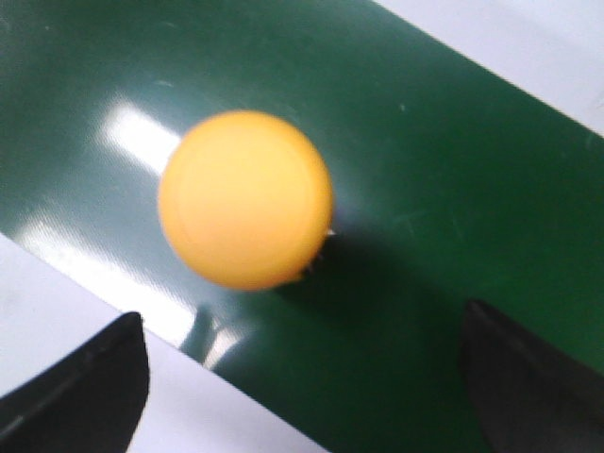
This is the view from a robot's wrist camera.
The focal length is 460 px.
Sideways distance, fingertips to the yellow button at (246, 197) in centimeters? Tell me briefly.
1.2 cm to the left or so.
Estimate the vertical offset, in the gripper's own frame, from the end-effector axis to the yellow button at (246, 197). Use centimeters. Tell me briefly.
4.5 cm up relative to the gripper axis.
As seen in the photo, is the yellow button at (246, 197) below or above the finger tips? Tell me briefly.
In the photo, the yellow button at (246, 197) is above the finger tips.
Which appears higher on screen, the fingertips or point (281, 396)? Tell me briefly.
The fingertips are higher in the image.
